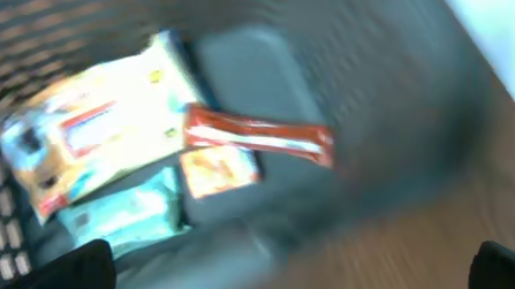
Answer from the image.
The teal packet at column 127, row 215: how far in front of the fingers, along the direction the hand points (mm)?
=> 242 mm.
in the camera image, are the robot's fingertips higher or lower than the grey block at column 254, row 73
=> Lower.
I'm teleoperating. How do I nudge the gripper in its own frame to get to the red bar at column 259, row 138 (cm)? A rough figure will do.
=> Left: 4 cm; down: 13 cm; forward: 32 cm.
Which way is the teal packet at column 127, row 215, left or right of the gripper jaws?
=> Left.
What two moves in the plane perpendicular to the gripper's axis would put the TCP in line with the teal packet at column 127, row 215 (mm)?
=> Left: 173 mm; down: 182 mm.
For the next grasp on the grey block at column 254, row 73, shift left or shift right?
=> Left.
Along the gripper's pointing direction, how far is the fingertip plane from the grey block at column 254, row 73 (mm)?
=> 393 mm.
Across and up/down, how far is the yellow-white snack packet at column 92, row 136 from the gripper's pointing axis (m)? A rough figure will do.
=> Left: 0.21 m; down: 0.11 m.
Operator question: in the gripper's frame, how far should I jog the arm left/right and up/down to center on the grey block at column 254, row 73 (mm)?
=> Left: 48 mm; down: 73 mm.
